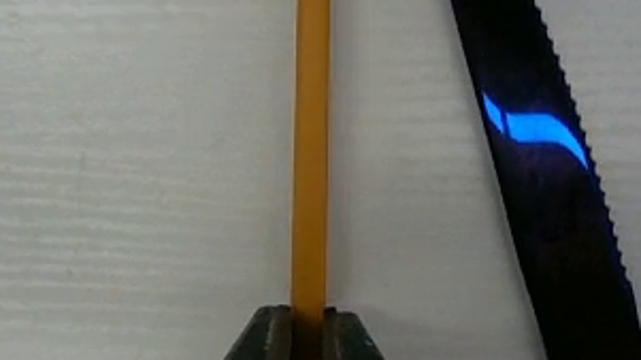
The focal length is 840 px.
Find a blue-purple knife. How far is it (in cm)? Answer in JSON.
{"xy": [544, 162], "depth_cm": 15.5}
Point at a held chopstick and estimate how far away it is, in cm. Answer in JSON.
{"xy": [314, 24], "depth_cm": 14.9}
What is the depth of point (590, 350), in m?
0.160
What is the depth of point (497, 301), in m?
0.161
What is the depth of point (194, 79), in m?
0.151
